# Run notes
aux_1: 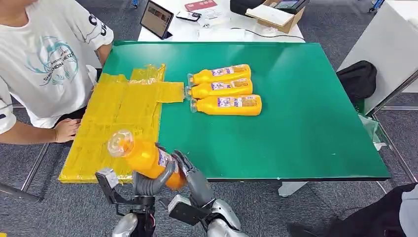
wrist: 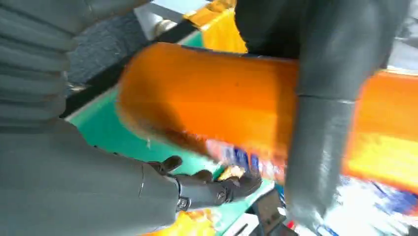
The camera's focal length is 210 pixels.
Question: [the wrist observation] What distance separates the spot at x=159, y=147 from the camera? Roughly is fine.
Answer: About 32cm

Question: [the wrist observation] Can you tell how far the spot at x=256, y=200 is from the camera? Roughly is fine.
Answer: About 93cm

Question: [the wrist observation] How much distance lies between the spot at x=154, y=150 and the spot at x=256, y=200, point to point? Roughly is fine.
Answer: About 75cm

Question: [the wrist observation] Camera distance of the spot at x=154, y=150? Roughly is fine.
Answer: About 31cm

